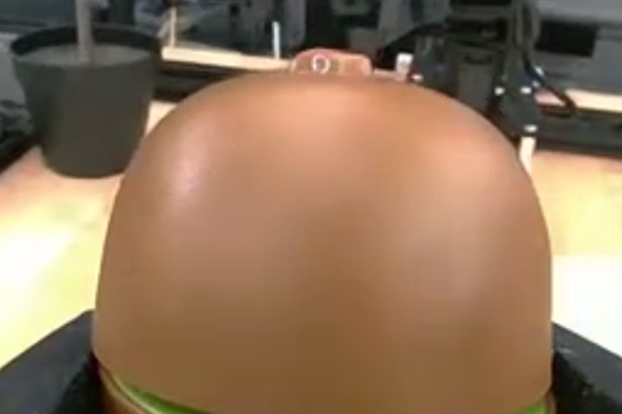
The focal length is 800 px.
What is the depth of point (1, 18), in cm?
360.9
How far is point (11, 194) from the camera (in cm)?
60.6
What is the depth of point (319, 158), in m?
0.071
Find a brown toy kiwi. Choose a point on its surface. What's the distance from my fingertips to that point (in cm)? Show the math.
Where the fingertips would meet: pixel (298, 353), depth ~ 11.0 cm
Brown toy kiwi: pixel (324, 314), depth ~ 6.7 cm
Ahead = object depth - fingertip depth = 6.7 - 11.0 = -4.3 cm
Right of the fingertips ~ -0.2 cm
Down from the fingertips ~ -1.1 cm
Straight-line distance = sqrt(ahead**2 + right**2 + down**2) = sqrt((-4.3)**2 + (-0.2)**2 + (-1.1)**2) = 4.4 cm
